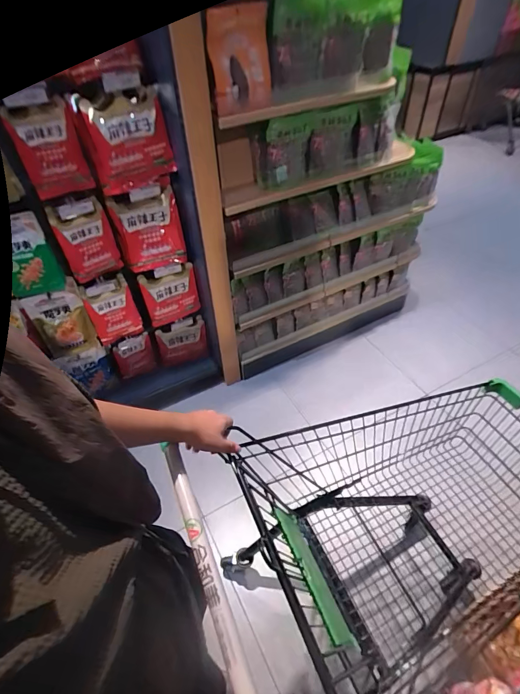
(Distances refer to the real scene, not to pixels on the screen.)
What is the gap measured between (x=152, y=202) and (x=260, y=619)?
1.536 m

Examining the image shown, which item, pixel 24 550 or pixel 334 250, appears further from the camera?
pixel 334 250

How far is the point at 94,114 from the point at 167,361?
1.064m

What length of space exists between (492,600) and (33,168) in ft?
5.921

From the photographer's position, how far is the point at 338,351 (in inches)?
85.38

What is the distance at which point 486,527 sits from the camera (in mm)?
994

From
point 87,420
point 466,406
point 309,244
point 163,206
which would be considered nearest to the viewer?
point 87,420

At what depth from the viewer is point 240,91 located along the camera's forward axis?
48.55 inches

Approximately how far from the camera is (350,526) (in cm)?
105.3

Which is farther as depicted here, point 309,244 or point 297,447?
point 309,244

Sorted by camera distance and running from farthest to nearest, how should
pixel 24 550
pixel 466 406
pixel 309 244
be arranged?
pixel 309 244 > pixel 466 406 > pixel 24 550

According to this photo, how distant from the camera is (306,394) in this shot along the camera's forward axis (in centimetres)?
200.8

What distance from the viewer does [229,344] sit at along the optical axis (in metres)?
1.874

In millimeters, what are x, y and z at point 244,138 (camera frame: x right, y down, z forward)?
(-56, -764, 1395)

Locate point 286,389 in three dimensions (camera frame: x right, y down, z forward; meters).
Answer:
(0.148, 0.234, 2.031)

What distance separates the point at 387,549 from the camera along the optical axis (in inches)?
39.40

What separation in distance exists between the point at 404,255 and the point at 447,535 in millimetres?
1561

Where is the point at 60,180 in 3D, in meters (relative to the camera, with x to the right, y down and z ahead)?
(-0.671, -0.559, 1.281)

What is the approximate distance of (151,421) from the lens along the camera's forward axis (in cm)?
60.3

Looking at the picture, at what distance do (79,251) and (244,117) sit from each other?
2.431ft

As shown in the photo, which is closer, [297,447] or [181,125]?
[297,447]

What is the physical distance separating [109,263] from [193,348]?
2.016 feet

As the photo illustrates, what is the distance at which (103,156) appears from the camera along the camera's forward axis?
126.7cm
